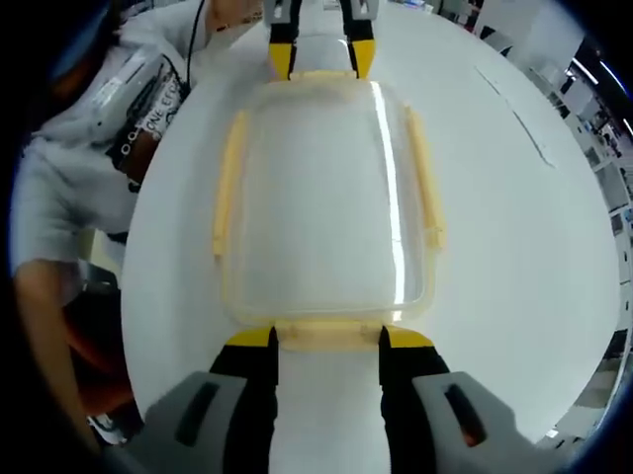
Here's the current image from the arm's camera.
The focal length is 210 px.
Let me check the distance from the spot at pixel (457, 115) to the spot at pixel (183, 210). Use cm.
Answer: around 31.4 cm
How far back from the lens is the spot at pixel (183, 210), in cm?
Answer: around 14.7 cm
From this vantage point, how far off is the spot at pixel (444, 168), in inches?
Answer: around 6.3 in
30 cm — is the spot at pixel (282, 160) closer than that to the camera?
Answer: yes
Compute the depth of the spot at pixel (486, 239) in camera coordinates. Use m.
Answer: around 0.140 m
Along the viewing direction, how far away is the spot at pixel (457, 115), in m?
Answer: around 0.188 m
